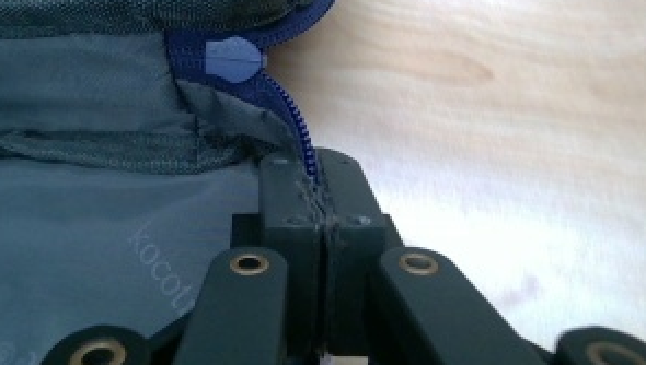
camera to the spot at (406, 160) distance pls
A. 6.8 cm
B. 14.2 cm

B. 14.2 cm

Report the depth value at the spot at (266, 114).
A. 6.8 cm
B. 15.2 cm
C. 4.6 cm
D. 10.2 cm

D. 10.2 cm

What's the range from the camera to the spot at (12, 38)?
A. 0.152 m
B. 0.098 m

B. 0.098 m

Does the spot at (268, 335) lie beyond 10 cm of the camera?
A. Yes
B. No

B. No

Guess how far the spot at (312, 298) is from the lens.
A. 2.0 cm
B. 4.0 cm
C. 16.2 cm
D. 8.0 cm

D. 8.0 cm

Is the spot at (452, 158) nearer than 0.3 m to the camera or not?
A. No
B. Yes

B. Yes

